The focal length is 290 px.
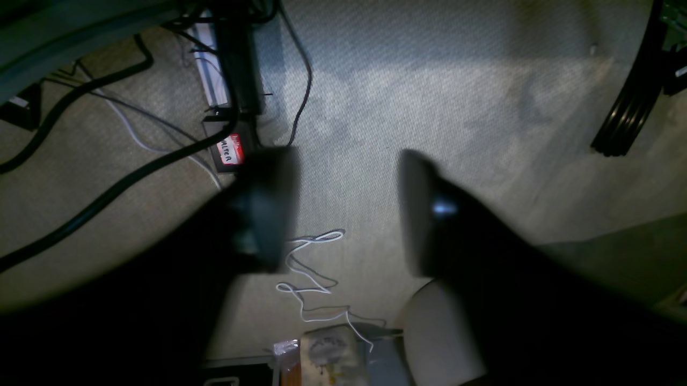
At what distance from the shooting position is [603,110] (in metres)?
0.746

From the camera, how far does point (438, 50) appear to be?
616 mm

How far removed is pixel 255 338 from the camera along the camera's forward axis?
1232 millimetres

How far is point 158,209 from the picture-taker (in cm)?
76.2

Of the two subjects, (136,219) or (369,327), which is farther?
(369,327)

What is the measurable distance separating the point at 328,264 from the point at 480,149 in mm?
589

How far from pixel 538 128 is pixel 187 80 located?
0.840 m

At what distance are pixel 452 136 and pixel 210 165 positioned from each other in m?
0.602

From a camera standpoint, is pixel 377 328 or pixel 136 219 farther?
pixel 377 328

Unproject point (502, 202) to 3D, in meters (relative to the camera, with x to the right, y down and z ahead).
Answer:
(0.487, 0.030, 0.905)

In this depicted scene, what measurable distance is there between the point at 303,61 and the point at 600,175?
0.921 metres

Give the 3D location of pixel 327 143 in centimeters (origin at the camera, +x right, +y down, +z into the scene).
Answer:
(-4.2, -12.4, 72.9)

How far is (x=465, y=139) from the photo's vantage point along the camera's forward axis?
0.758 m

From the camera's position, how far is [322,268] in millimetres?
1008

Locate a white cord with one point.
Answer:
(315, 277)

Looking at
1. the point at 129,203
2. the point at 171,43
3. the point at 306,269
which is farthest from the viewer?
the point at 306,269

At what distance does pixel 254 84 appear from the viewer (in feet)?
1.890

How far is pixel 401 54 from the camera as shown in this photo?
0.614 m
